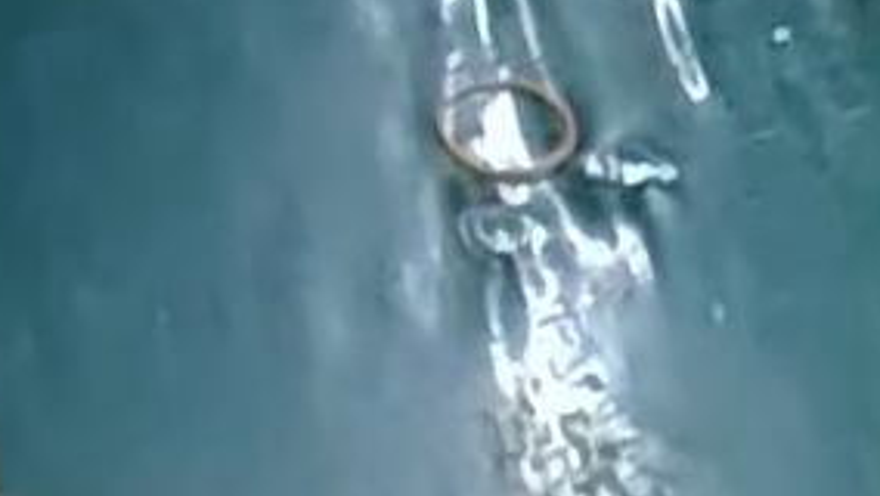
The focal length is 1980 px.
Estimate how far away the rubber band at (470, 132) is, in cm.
45.8
